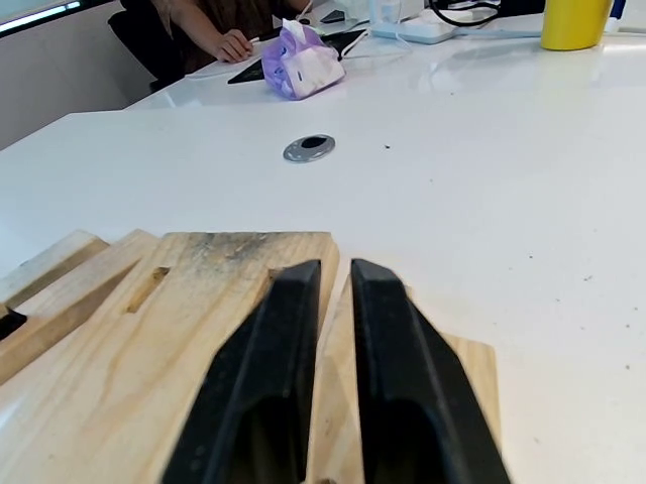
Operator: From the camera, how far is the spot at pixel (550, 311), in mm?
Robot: 145 millimetres.
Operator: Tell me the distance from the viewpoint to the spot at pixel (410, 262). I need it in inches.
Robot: 7.3 inches.
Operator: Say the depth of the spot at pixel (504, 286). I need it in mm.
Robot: 159 millimetres.
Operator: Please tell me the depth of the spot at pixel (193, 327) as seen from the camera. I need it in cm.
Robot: 15.6 centimetres.
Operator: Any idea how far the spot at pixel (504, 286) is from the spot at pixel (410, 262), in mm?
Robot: 50 millimetres.
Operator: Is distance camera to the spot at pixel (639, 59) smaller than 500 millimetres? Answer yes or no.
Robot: Yes.
